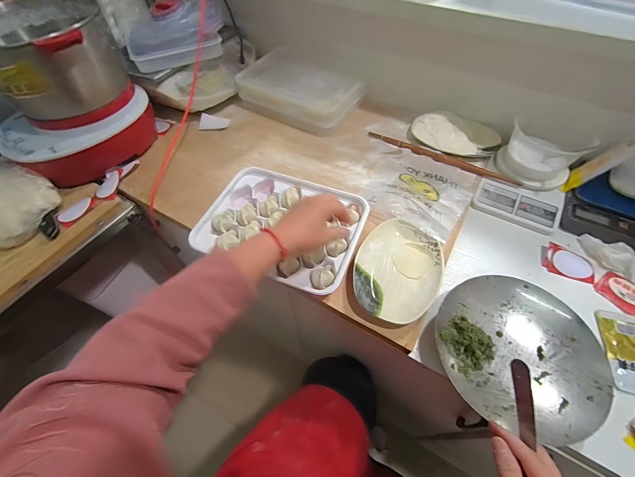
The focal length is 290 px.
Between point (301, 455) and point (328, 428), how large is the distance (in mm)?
60

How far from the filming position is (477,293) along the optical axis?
18.95 inches

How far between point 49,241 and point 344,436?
670 mm

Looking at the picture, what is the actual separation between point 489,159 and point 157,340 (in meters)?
0.71

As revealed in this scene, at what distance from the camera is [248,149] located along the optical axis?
0.71m

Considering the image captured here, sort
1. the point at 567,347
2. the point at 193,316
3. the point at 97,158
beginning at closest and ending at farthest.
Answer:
1. the point at 193,316
2. the point at 567,347
3. the point at 97,158

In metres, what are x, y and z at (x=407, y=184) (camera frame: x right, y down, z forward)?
(0.184, -0.110, 0.604)

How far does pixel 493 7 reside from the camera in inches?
22.96

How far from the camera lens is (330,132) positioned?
734 millimetres

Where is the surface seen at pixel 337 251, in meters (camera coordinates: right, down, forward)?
(0.035, 0.023, 0.514)

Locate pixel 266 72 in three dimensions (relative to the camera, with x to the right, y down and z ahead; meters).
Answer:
(-0.131, -0.431, 0.767)

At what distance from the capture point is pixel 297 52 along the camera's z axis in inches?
32.00

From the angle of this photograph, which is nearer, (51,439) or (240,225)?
(51,439)

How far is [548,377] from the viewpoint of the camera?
16.64 inches

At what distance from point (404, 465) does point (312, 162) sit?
1.04 m

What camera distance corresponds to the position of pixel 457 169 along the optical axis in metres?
0.65

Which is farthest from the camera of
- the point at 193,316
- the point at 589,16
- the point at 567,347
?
the point at 589,16

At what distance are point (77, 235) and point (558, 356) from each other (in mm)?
872

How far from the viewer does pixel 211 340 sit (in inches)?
13.20

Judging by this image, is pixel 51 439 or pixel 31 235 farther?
pixel 31 235

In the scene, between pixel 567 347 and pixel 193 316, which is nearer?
pixel 193 316

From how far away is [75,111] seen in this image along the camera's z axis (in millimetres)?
584

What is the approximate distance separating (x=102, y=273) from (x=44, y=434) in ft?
2.22
